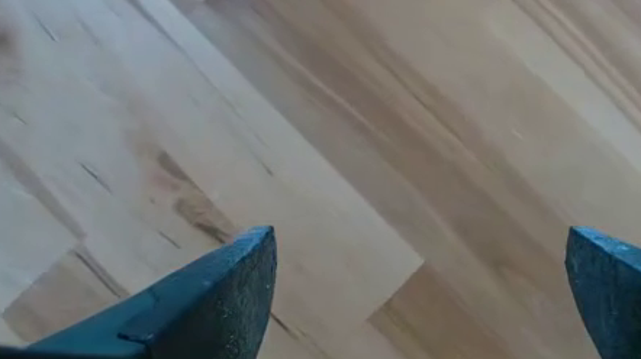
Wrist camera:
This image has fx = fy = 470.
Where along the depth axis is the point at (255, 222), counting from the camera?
Approximately 0.193 metres.
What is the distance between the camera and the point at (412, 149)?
I'd estimate 0.189 metres.
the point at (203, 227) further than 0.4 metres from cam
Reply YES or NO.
NO
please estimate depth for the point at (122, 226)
It's about 0.199 metres away.
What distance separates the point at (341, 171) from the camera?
Its depth is about 0.192 metres.
